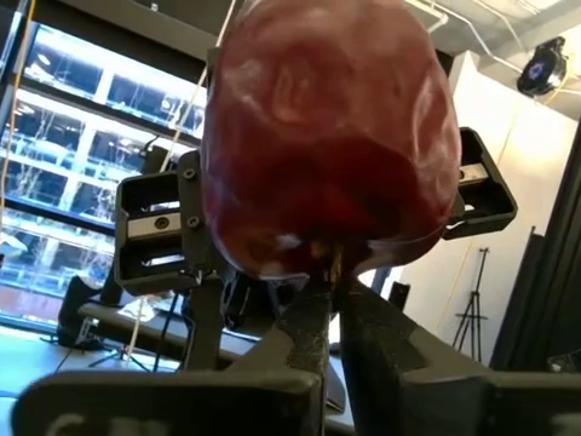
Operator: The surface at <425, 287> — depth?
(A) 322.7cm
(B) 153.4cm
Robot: (A)
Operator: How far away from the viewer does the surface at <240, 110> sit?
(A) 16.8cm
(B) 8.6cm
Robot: (B)
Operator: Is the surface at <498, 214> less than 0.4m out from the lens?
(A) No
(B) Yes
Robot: (B)
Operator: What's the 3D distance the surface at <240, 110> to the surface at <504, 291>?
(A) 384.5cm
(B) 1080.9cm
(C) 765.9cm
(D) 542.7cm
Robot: (A)
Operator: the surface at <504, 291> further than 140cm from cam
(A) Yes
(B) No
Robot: (A)
